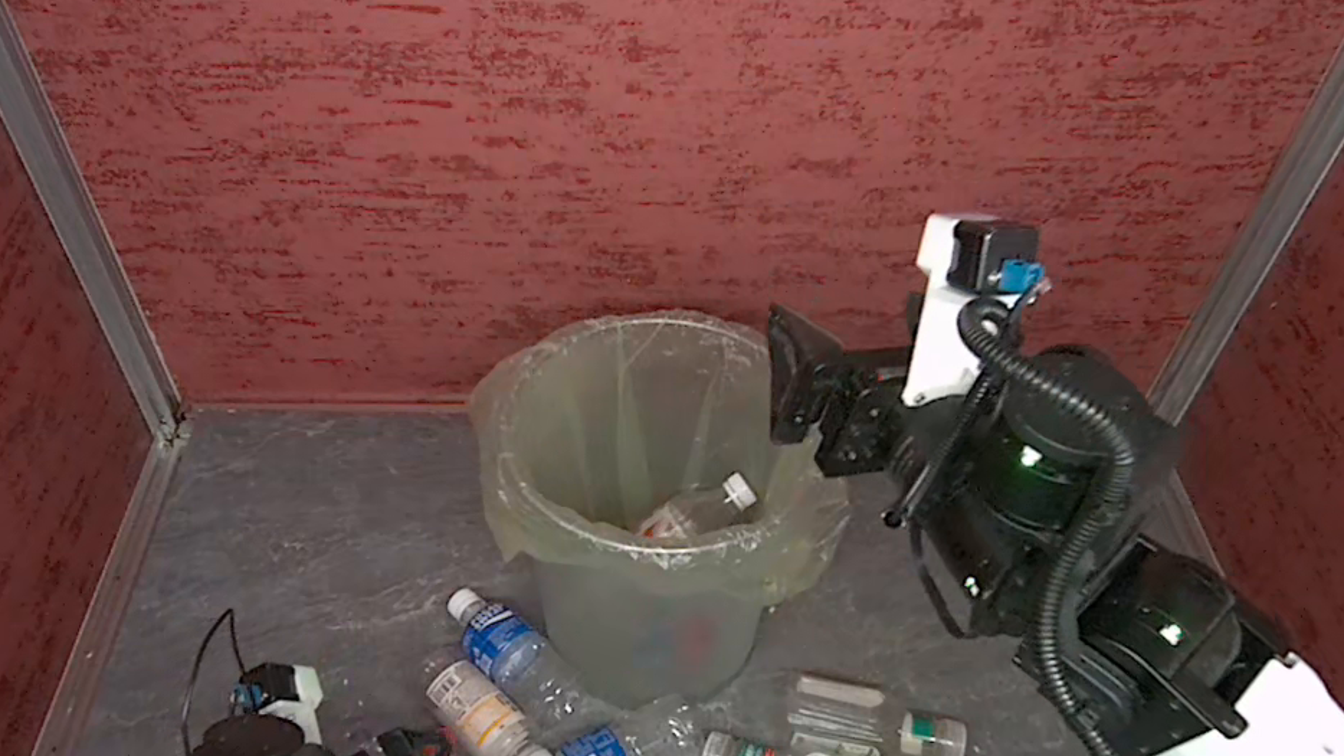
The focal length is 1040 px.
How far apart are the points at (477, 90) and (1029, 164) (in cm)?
53.1
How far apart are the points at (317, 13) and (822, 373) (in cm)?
63.3
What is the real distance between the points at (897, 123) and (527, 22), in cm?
35.2
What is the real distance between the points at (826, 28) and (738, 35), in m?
0.08
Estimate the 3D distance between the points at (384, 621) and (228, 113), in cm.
50.7
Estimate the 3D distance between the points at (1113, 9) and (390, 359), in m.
0.80
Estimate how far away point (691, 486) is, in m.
1.05
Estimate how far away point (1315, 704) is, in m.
0.44
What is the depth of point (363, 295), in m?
1.14
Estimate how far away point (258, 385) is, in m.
1.26
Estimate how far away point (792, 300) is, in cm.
113.8
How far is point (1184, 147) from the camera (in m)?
1.00
